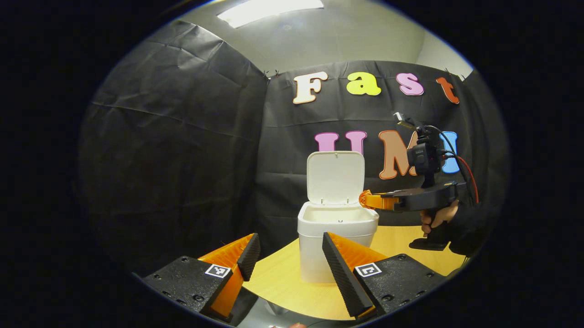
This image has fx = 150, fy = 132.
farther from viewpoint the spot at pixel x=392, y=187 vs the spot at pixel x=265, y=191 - The spot at pixel x=265, y=191.
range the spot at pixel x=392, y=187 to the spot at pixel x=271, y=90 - 1181 mm.
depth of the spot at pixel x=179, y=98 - 408 mm.
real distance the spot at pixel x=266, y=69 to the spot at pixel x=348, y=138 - 1045 mm.
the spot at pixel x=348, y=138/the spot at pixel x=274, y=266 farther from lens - The spot at pixel x=348, y=138.
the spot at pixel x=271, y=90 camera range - 1038 mm.
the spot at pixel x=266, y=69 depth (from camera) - 1046 mm.
